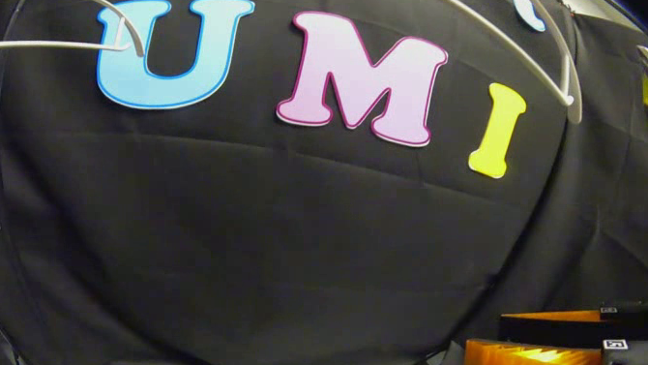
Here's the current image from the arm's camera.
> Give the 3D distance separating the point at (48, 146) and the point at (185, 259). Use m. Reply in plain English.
Going straight from the point at (48, 146) to the point at (185, 259) covers 0.407 m.
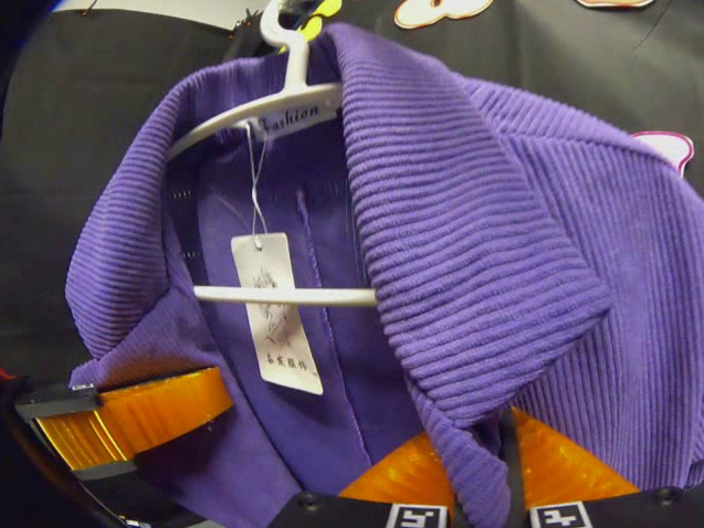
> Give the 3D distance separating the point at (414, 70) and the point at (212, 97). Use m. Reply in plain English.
Going straight from the point at (414, 70) to the point at (212, 97) covers 0.106 m.
